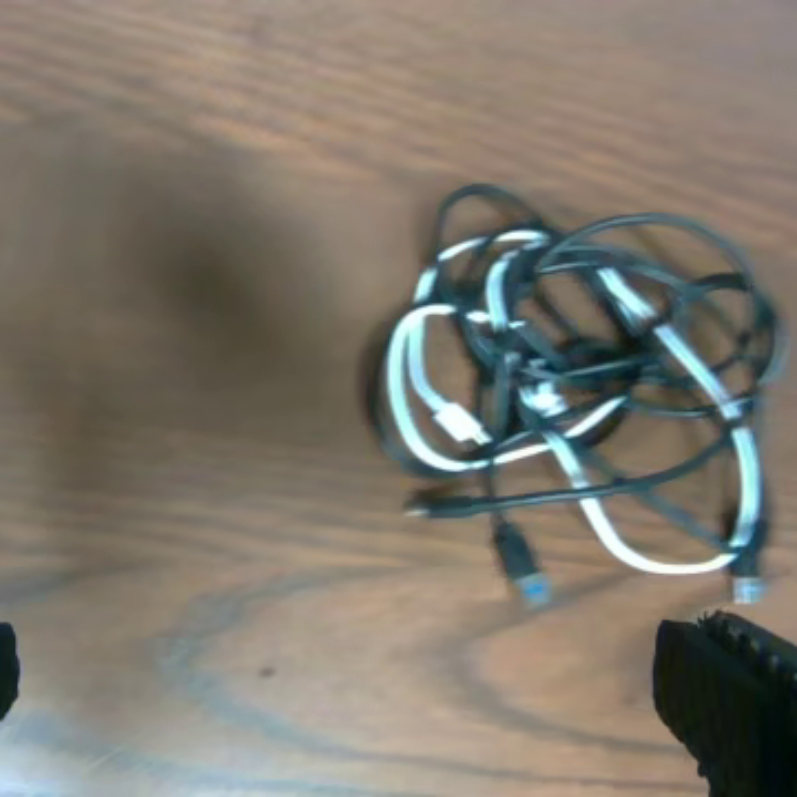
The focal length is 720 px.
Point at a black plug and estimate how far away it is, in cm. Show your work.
Pixel: (519, 565)
Edges: (498, 524), (539, 605)
Size in the image = sqrt((539 - 498)^2 + (605 - 524)^2) = 91 px
Actual size ≈ 3.8 cm
Distance = focal length * actual size / size in the image = 720 * 3.8 / 91 = 30.1 cm
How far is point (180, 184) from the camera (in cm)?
31.5
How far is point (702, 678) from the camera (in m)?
0.090
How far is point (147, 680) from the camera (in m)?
0.259
